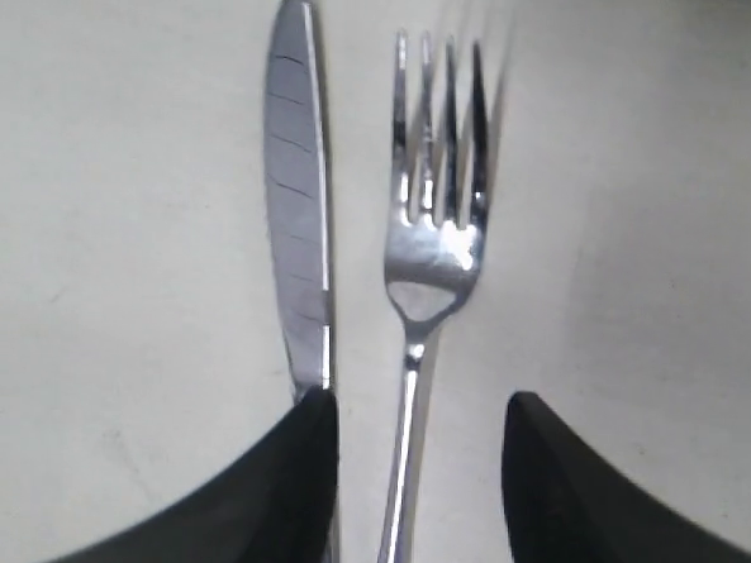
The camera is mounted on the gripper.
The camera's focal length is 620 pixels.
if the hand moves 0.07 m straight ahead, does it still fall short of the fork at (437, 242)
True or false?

False.

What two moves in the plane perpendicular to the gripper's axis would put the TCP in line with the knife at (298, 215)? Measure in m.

0.029 m left / 0.031 m up.

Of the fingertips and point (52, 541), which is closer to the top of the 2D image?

The fingertips.

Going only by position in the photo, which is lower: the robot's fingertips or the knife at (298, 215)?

The robot's fingertips.

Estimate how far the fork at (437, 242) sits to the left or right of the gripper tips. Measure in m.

0.007 m right.

